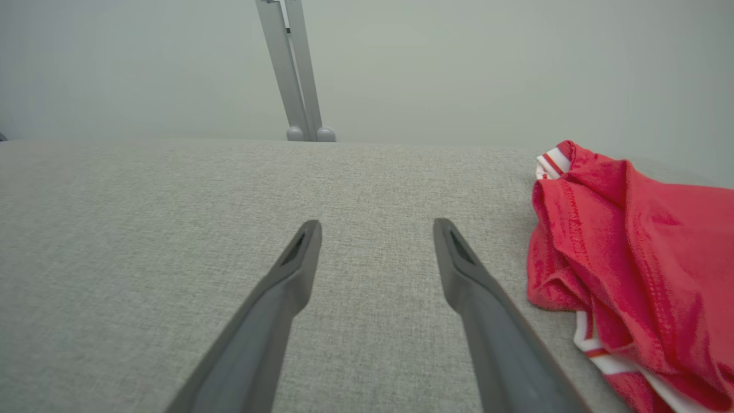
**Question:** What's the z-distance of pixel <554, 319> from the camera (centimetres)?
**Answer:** Depth: 15.0 centimetres.

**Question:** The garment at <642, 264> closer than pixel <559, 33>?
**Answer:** Yes.

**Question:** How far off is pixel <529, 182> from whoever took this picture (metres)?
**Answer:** It's 0.240 metres away.

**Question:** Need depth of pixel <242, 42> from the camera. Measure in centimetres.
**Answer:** I'd estimate 53.0 centimetres.

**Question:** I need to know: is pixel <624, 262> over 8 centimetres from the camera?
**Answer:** Yes.

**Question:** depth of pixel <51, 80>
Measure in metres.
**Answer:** Approximately 0.649 metres.

